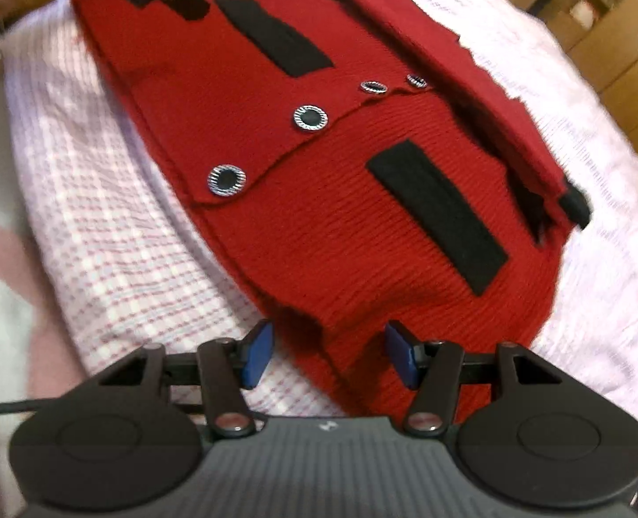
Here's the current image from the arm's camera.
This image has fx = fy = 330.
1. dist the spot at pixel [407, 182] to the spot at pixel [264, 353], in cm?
About 15.0 centimetres.
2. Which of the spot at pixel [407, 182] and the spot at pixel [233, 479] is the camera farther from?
The spot at pixel [407, 182].
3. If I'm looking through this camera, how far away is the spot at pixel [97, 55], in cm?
About 16.4 centimetres.
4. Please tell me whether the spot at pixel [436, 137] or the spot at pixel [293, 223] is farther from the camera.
The spot at pixel [436, 137].
